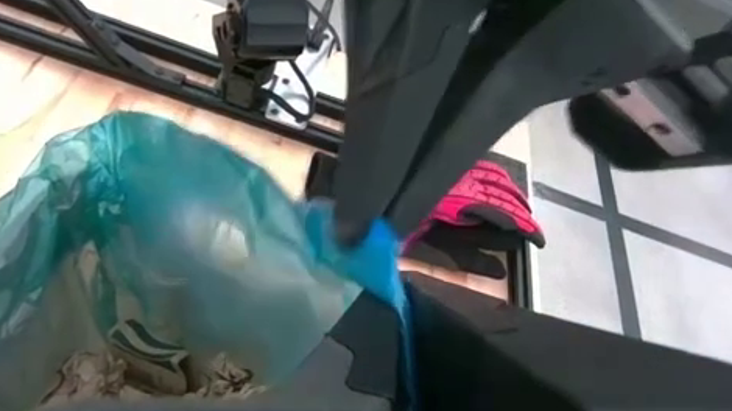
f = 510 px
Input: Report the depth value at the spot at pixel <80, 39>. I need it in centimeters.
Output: The spot at pixel <80, 39> sits about 56.5 centimeters away.
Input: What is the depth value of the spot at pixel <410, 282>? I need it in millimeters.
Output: The spot at pixel <410, 282> sits about 99 millimeters away.
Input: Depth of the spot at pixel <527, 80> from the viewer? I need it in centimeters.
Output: Approximately 11.9 centimeters.
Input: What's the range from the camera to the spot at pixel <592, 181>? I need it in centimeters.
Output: The camera is 207.0 centimeters from the spot at pixel <592, 181>.
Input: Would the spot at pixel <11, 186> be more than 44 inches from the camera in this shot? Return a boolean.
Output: false
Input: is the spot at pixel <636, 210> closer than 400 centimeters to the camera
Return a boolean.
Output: true
